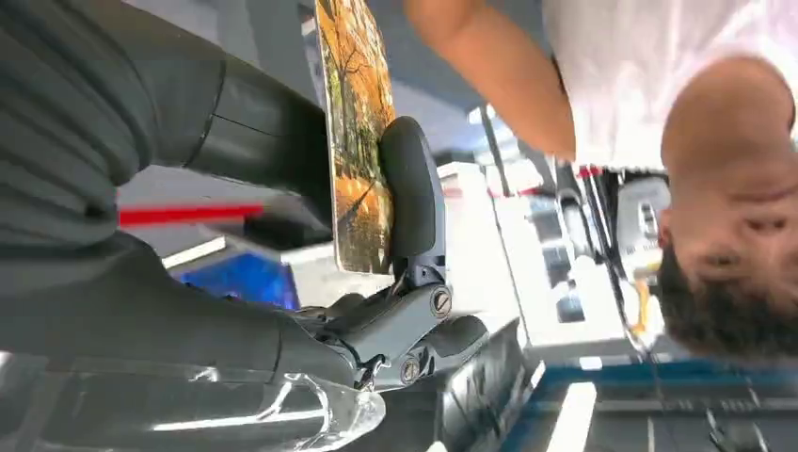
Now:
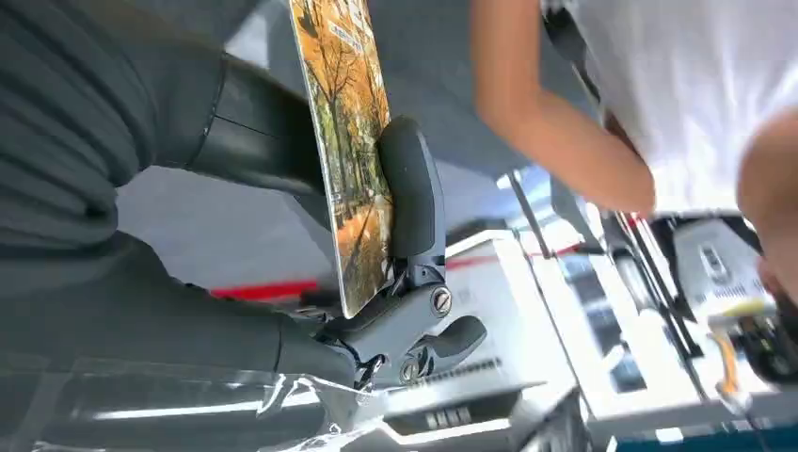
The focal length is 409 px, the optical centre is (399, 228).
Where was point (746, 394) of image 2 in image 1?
[652, 334]
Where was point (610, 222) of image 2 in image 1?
[564, 171]
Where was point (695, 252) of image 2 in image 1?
[634, 208]
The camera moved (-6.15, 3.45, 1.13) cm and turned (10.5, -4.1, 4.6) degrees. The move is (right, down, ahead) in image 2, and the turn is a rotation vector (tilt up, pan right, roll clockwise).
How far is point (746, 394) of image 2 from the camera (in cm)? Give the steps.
In image 1: (652, 334)
Lens distortion: small
Without the rotation = (652, 334) rotated by (-10.5, 4.1, -4.6) degrees = (725, 402)
Shift in x = 725 - 746 = -21 px
Pixels from centre = 725 - 399 = 326 px
Depth = (focal length * move right - pixels from centre * move ahead) / shift = (409 * (-6.15) - 326 * 1.13) / (-21) = (-2515.35 - 368.38) / (-21) = -2883.73 / (-21) = 137.3 cm
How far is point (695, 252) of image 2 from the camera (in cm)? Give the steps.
In image 1: (634, 208)
Lens distortion: small
Without the rotation = (634, 208) rotated by (-10.5, 4.1, -4.6) degrees = (676, 263)
Shift in x = 676 - 695 = -19 px
Pixels from centre = 676 - 399 = 277 px
Depth = (focal length * move right - pixels from centre * move ahead) / shift = (409 * (-6.15) - 277 * 1.13) / (-19) = (-2515.35 - 313.01) / (-19) = -2828.36 / (-19) = 148.9 cm
